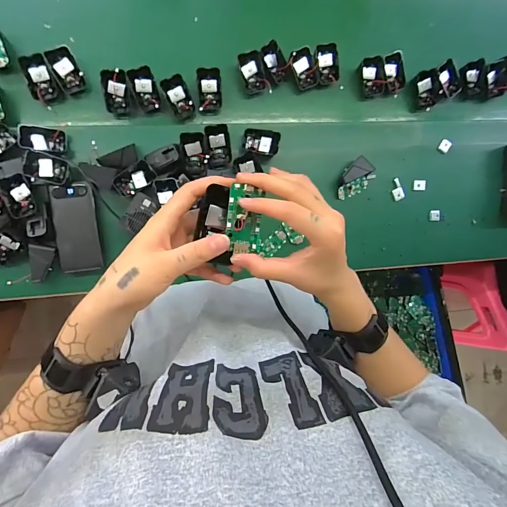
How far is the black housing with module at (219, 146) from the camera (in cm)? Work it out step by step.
Endpoints: (216, 124), (222, 168)
Physical size ≈ 8.3 cm
Size in the image = sqrt((222 - 216)^2 + (168 - 124)^2) = 44 px
Focal length ≈ 350 px
Depth = focal length * physical size / size in the image = 350 * 8.3 / 44 = 66.0 cm
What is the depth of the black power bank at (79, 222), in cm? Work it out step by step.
Endpoints: (71, 183), (84, 271)
Physical size ≈ 15.5 cm
Size in the image = sqrt((84 - 71)^2 + (271 - 183)^2) = 89 px
Depth = focal length * physical size / size in the image = 350 * 15.5 / 89 = 61.0 cm
